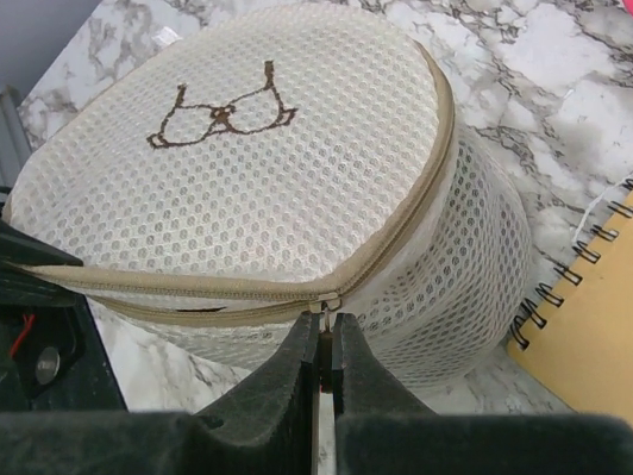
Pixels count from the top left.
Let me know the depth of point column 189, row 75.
21.5 cm
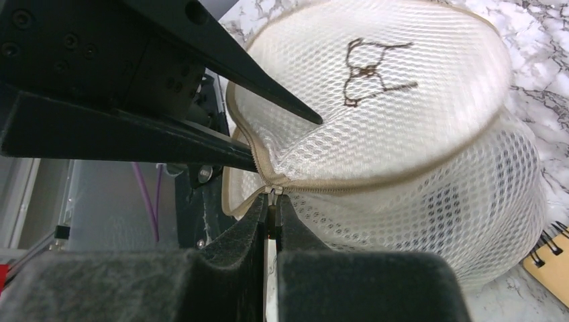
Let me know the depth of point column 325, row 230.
16.0 cm
